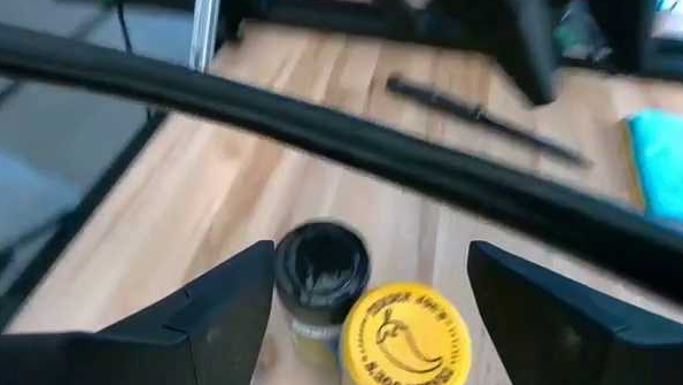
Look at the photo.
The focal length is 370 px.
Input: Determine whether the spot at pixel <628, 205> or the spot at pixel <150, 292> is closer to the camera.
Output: the spot at pixel <150, 292>
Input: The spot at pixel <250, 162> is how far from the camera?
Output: 33.8 centimetres
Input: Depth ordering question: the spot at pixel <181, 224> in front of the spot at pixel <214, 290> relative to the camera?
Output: no
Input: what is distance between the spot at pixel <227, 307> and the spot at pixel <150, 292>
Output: 22.6 centimetres
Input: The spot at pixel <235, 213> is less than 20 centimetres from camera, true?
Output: no
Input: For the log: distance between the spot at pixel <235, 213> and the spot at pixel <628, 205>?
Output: 32.9 centimetres
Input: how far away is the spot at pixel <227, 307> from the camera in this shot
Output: 7.2 centimetres
